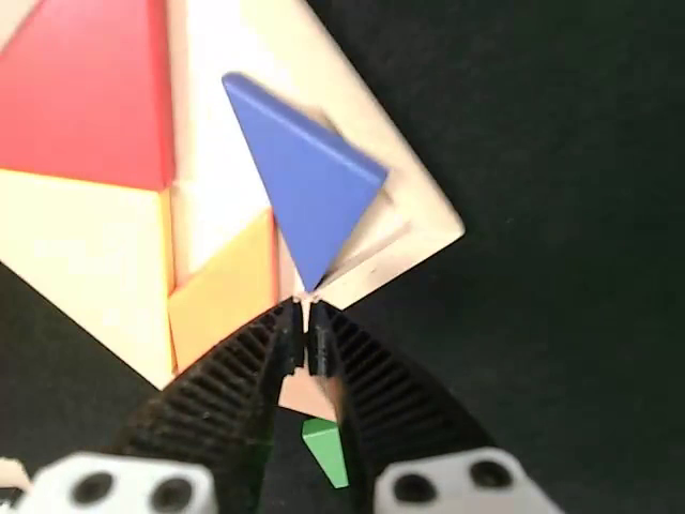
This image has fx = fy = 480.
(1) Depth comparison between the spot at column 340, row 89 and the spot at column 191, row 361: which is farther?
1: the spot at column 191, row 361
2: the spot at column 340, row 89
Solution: 1
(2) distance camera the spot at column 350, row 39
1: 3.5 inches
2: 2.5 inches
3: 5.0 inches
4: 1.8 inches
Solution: 3
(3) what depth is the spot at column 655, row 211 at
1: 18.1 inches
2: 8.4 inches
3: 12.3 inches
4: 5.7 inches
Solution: 4
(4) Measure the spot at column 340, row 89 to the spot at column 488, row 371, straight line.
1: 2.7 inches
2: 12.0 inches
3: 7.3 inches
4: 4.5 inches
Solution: 4
